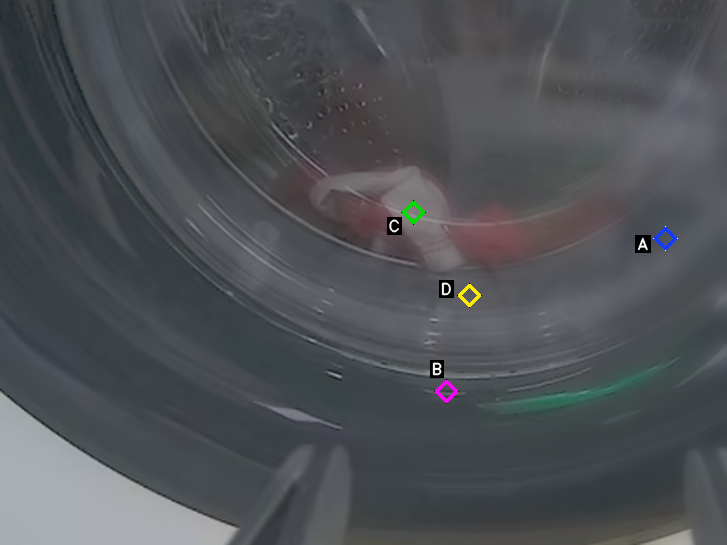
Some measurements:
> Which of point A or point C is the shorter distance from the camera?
point A
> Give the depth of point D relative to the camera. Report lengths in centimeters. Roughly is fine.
40cm
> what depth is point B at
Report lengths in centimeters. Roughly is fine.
36cm
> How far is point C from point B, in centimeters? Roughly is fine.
11cm
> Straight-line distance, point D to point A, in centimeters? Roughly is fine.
10cm
